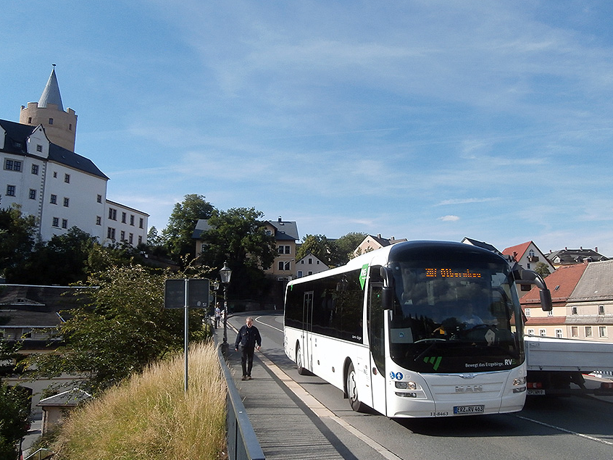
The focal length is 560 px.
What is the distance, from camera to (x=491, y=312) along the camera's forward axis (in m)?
9.29

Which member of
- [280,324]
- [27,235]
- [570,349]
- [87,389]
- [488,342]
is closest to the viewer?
[488,342]

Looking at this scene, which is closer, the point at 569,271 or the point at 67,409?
the point at 67,409

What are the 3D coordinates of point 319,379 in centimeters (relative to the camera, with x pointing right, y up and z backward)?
(38, -438, -1657)

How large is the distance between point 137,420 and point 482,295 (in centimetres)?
595

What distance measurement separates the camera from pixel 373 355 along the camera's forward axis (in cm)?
951

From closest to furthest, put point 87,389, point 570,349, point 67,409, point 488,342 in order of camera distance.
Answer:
point 488,342 < point 570,349 < point 87,389 < point 67,409

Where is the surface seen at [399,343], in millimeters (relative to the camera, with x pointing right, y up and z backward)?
(1475, -1788, -8880)

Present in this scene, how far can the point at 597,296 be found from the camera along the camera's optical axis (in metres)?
60.6

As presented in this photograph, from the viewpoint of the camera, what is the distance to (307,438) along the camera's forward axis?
8.55 metres

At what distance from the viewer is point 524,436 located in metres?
8.86

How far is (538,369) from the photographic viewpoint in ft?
35.6

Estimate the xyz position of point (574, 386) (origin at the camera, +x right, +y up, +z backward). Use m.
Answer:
(6.89, -4.03, -14.31)

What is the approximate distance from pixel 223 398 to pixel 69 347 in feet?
34.0

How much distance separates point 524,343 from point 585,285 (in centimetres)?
6080

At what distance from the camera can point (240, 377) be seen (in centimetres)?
1653

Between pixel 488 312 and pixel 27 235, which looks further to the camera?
pixel 27 235

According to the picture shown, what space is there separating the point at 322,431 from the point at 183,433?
256 cm

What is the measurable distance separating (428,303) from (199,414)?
3.92m

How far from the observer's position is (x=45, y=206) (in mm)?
77611

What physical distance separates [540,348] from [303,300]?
7.18m

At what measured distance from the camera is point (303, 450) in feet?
25.7

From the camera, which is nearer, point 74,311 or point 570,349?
point 570,349
